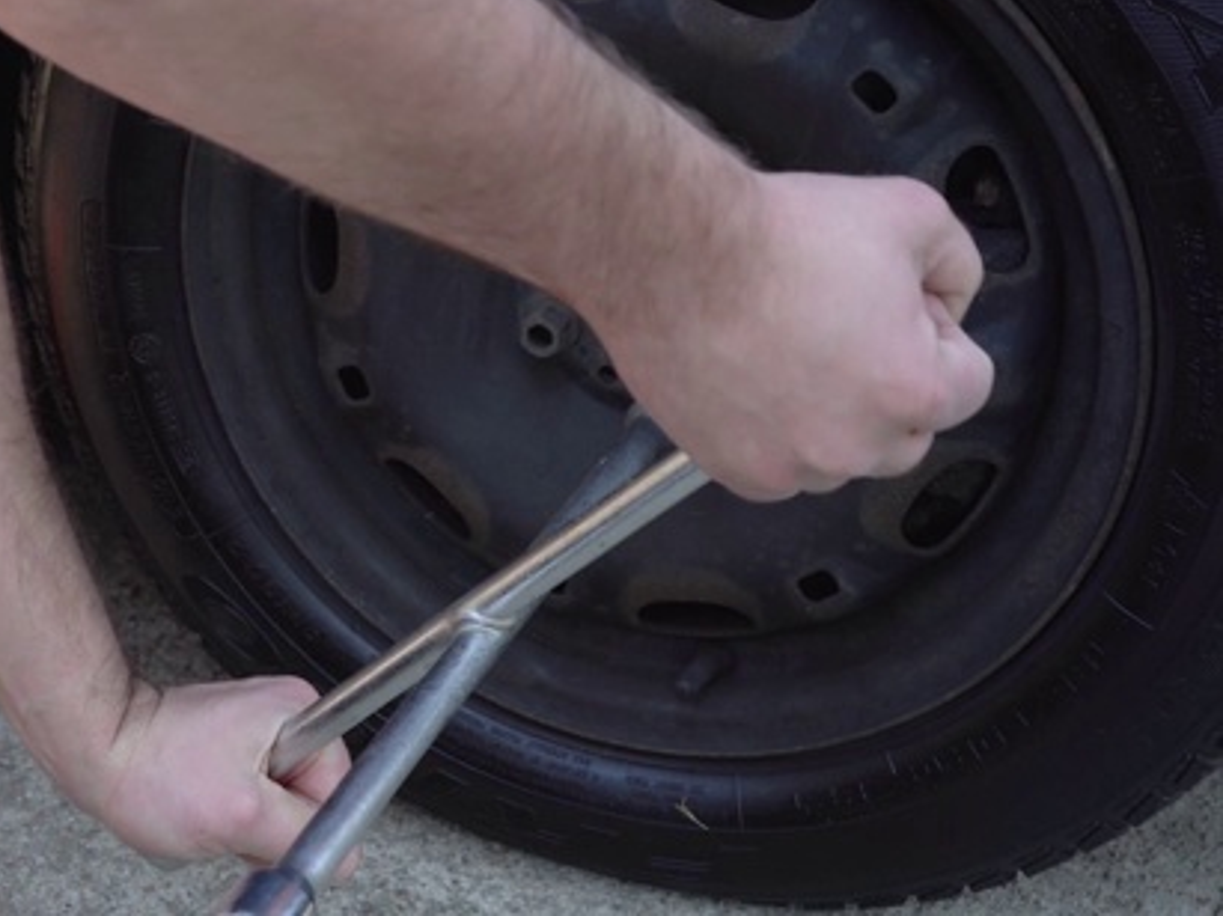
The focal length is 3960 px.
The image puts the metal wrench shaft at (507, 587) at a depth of 1.38 metres.
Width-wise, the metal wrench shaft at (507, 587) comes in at 0.02 metres.
